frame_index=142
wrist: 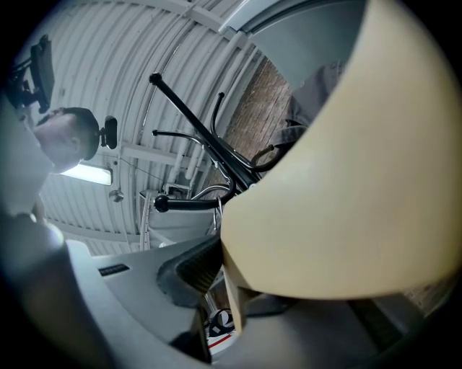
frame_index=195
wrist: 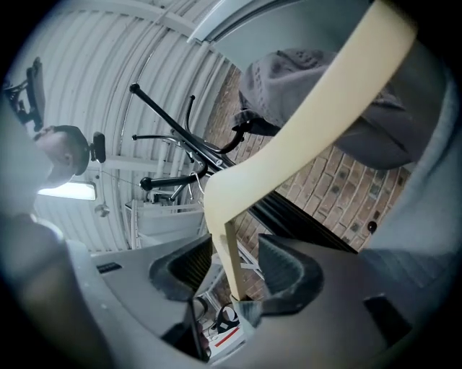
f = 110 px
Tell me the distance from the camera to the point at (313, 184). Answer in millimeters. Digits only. 469
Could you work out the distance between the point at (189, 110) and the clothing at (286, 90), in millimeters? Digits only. 407
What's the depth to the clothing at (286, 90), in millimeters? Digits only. 64
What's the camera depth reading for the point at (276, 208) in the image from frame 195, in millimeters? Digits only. 119
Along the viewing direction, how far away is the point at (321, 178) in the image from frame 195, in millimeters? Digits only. 446
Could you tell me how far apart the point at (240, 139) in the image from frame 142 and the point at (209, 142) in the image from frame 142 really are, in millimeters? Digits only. 911
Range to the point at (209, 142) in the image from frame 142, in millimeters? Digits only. 175
